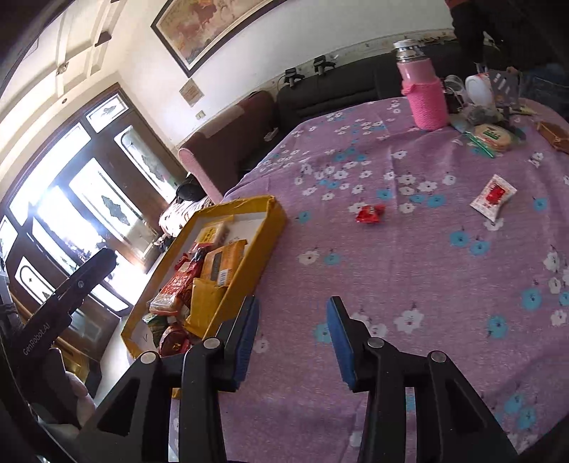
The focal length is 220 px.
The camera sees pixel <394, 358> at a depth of 68 mm.
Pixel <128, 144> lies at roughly 2313 mm from the camera.
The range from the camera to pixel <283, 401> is 166 mm.
